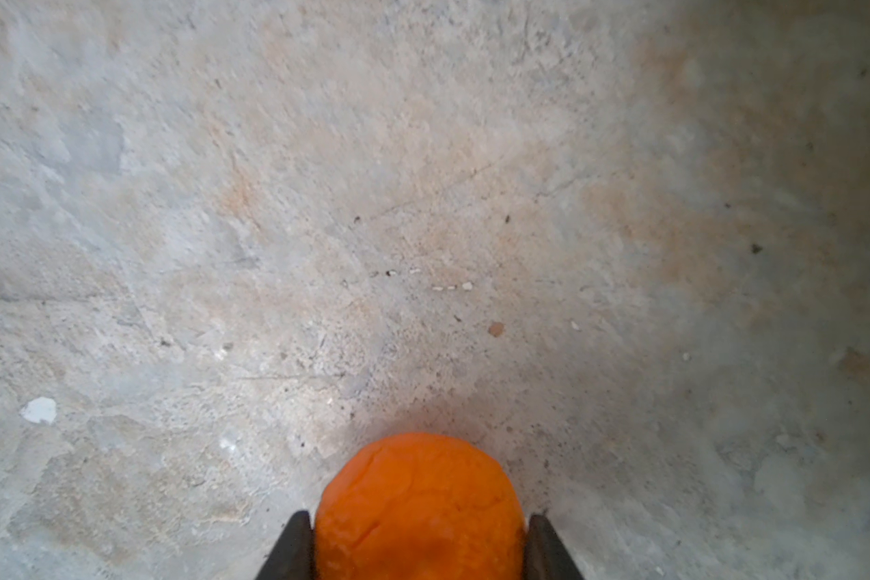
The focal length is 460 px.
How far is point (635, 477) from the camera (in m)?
0.118
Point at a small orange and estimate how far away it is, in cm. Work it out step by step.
Location: (417, 518)
Opposite edges: (315, 546), (523, 546)
Size in pixels = 523 - 315 = 208 px
Actual size ≈ 3.8 cm
Depth = focal length × actual size / size in pixels = 460 × 3.8 / 208 = 8.4 cm
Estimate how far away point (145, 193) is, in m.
0.111
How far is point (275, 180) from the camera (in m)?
0.110
